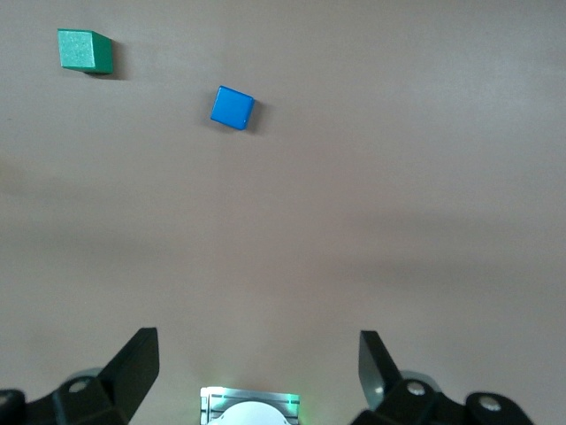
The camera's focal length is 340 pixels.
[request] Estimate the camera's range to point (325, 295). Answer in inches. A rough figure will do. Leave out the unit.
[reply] 24
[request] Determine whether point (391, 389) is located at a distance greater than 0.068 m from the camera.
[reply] Yes
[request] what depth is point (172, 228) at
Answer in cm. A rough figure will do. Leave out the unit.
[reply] 59
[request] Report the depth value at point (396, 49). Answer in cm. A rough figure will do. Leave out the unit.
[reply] 51
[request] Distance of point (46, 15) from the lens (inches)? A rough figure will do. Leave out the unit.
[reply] 20
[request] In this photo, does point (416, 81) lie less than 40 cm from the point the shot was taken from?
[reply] No
